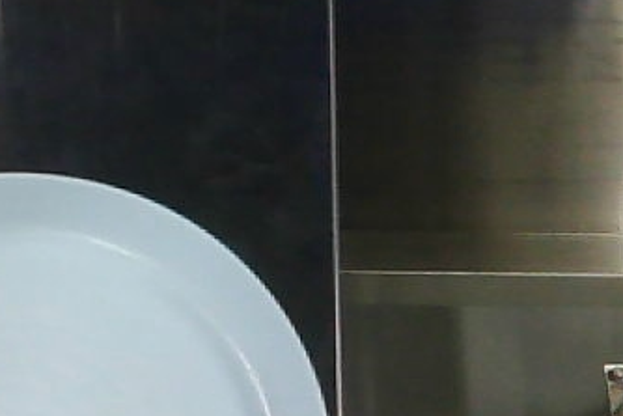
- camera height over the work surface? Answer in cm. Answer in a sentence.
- The lens's height over the work surface is 24.9 cm.
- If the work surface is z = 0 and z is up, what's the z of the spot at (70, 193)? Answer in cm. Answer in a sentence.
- Relative to the work surface, the height of the spot at (70, 193) is 1.8 cm.
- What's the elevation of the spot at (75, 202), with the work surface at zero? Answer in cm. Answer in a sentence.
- Measured up from the work surface, the spot at (75, 202) is at 1.6 cm.
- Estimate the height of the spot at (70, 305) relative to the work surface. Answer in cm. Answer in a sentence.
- Relative to the work surface, the height of the spot at (70, 305) is 0.0 cm.
